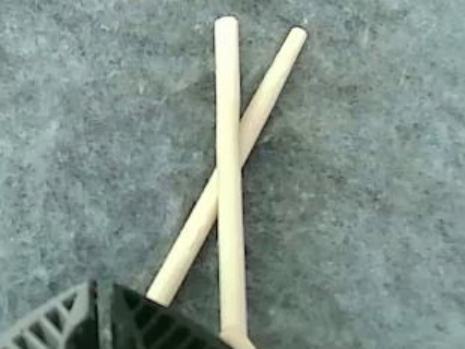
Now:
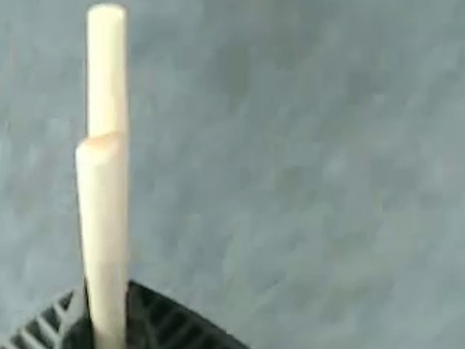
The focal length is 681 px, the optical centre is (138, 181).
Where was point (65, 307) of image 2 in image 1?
on the gripper
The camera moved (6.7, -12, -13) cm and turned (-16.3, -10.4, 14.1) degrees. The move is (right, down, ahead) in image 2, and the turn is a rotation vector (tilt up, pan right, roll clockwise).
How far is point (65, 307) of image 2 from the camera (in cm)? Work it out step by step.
Match in image 1: it moves with the camera, so can't triangulate
Estimated depth ≈ 12.5 cm
